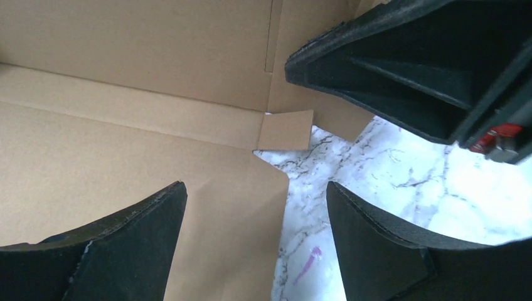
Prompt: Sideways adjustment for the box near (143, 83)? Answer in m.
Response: 0.078 m to the left, roughly.

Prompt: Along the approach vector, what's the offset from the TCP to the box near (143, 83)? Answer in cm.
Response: About 7.5 cm.

